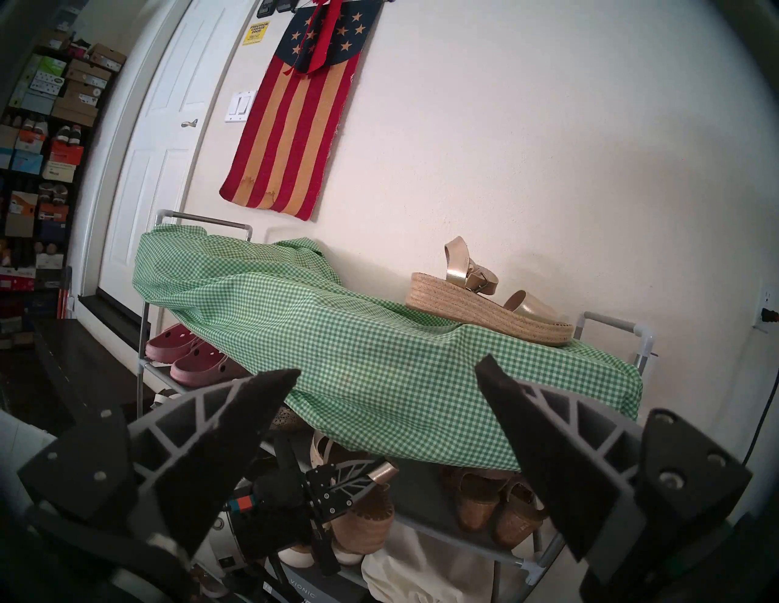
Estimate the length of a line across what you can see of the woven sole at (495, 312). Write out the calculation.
Actual span ~ 24.7 cm
Edge pixels: (409, 288), (572, 334)
Span in pixels = sqrt((572 - 409)**2 + (334 - 288)**2) = 169 px
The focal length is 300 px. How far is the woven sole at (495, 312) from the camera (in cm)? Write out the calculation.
Distance = focal length * actual span / span in pixels = 300 * 24.7 / 169 = 43.8 cm
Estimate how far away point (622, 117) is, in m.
0.535
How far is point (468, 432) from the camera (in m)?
0.307
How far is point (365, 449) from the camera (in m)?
0.335
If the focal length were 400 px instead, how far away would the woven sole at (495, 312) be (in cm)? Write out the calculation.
Distance = focal length * actual span / span in pixels = 400 * 24.7 / 169 = 58.5 cm
